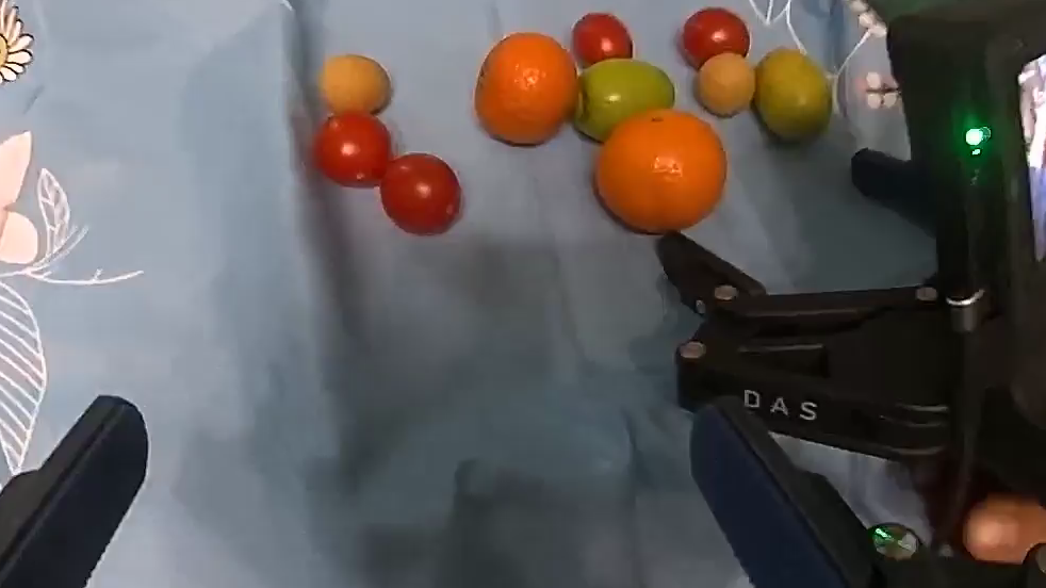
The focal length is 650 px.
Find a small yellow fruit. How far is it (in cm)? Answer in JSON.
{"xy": [350, 80], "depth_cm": 24.3}
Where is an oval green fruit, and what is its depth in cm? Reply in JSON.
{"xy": [617, 90], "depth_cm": 22.4}
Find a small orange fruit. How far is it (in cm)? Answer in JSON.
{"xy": [665, 162], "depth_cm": 19.1}
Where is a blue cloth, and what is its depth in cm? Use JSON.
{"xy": [422, 499], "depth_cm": 15.3}
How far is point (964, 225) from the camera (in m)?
0.100
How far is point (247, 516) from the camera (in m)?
0.173
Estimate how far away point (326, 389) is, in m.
0.187
